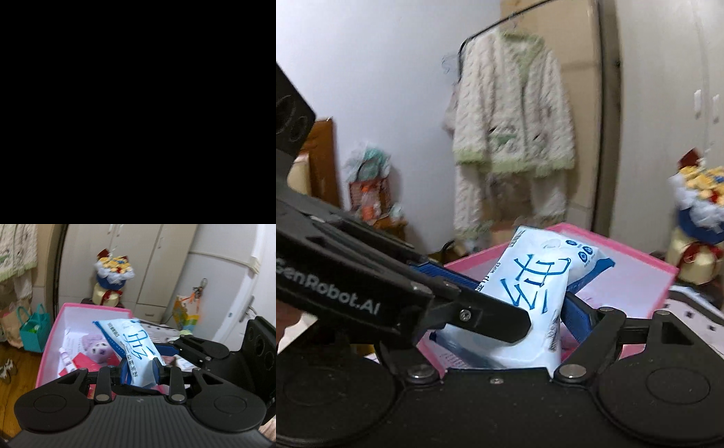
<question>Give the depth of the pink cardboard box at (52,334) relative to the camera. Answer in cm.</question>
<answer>22.2 centimeters</answer>
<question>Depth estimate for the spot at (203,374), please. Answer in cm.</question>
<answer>8.6 centimeters</answer>
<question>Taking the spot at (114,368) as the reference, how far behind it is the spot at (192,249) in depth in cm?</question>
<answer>89.0 centimeters</answer>
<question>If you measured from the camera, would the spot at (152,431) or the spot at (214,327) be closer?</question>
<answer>the spot at (152,431)</answer>
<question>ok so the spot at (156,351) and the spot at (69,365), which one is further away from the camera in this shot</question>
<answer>the spot at (69,365)</answer>
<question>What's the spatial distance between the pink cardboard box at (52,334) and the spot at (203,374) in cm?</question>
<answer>26.8 centimeters</answer>
